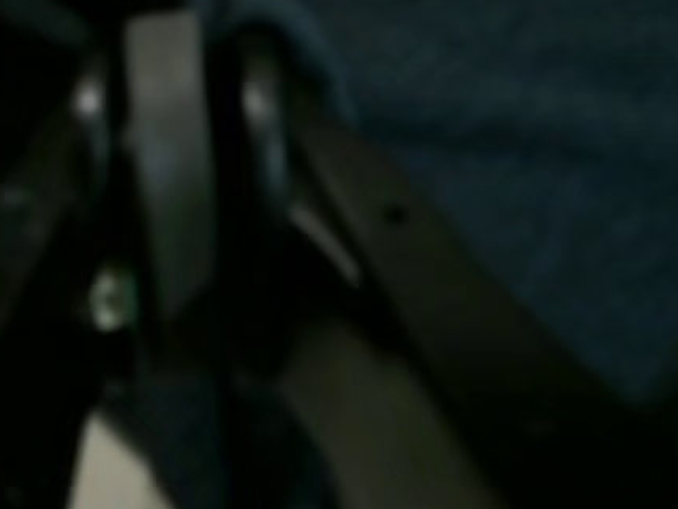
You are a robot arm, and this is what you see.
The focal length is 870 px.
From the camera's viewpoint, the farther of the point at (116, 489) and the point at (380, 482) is the point at (116, 489).
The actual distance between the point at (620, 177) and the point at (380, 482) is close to 10.6 cm.
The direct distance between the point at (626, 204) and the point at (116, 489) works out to 10.4 cm.
